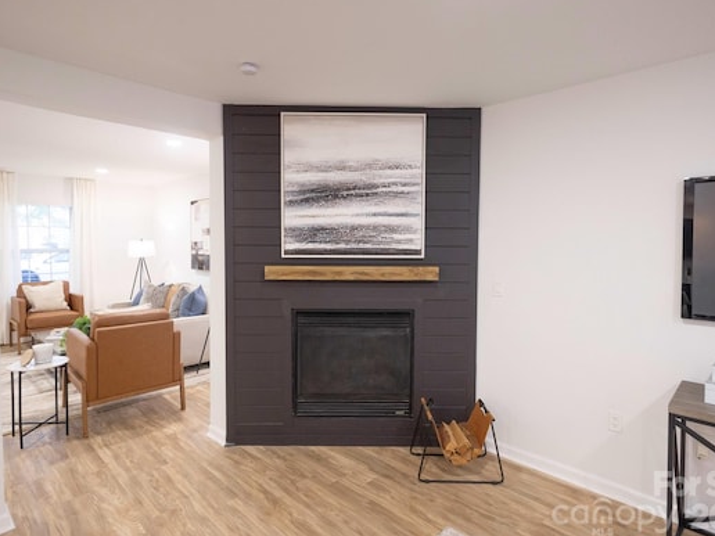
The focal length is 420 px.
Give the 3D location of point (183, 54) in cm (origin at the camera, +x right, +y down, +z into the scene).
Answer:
(-89, -109, 211)

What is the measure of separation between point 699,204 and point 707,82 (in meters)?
0.61

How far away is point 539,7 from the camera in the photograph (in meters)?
1.66

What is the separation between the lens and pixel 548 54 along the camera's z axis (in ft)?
6.84

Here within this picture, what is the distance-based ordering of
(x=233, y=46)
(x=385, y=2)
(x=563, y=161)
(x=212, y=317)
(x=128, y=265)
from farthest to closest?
(x=128, y=265), (x=212, y=317), (x=563, y=161), (x=233, y=46), (x=385, y=2)

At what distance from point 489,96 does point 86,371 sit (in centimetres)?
349

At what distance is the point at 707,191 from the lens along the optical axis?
2.09 m

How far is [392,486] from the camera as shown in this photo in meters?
2.53

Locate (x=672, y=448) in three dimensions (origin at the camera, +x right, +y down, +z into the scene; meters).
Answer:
(1.42, 0.81, 1.93)

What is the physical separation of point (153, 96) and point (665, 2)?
2.65 m

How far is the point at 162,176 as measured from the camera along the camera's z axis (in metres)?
6.17

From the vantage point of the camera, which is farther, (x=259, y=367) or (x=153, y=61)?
(x=259, y=367)

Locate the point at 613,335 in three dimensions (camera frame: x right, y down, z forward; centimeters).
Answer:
(147, 39, 245)

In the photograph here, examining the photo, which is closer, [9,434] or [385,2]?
[385,2]

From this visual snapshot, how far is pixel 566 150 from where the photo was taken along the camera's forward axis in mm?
2579

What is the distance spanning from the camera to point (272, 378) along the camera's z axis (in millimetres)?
3000

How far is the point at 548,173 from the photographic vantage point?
266 cm

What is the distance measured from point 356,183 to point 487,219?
93 centimetres

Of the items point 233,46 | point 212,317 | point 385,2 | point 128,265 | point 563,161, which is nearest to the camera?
point 385,2

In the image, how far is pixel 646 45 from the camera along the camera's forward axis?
1.98 meters

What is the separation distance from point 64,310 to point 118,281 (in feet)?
3.40

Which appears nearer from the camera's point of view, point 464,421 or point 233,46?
point 233,46

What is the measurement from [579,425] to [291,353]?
1.89 meters
